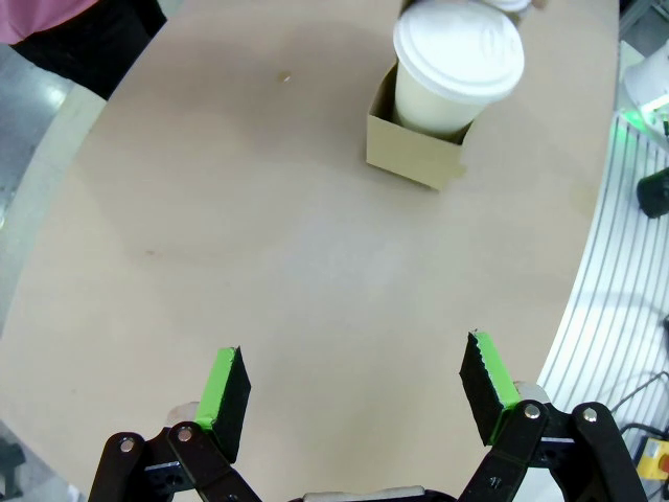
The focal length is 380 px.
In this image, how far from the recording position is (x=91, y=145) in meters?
0.39

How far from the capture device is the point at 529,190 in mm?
386

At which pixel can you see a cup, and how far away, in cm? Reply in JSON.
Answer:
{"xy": [459, 68], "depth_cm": 21.0}

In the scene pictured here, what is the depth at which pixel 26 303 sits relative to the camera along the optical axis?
36.3cm

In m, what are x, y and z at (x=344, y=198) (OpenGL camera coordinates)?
(0.010, 0.059, -0.382)

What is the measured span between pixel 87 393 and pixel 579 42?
0.81m

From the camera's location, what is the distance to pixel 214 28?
0.41 metres

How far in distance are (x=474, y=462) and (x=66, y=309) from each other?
1.602ft

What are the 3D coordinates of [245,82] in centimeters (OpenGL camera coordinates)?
(-10.4, 20.3, -40.1)

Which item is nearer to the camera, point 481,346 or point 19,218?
point 481,346

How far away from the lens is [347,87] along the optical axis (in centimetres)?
40.1

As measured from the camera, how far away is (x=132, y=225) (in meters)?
0.38

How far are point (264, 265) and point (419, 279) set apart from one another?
0.15 m

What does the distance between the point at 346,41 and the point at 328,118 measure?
0.374 feet

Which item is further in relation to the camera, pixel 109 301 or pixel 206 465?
pixel 109 301

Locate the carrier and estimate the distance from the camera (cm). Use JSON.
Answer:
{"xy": [412, 153], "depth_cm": 32.5}

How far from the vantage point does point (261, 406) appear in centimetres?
35.3

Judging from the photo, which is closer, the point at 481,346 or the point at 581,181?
the point at 481,346

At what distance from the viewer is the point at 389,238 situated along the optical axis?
37.6 cm
